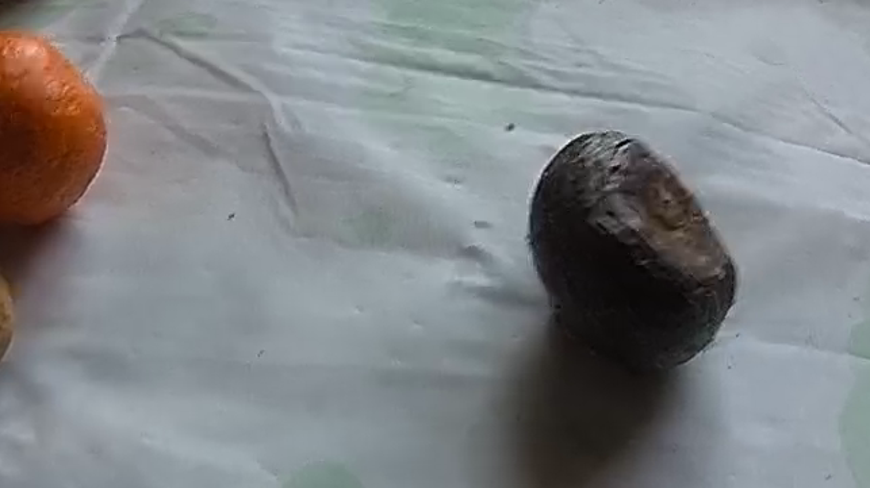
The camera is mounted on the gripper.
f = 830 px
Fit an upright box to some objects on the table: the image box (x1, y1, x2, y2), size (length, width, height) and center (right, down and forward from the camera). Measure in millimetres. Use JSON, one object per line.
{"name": "dark brown avocado", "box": [529, 131, 737, 372], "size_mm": [36, 27, 28], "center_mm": [31, 6, 137]}

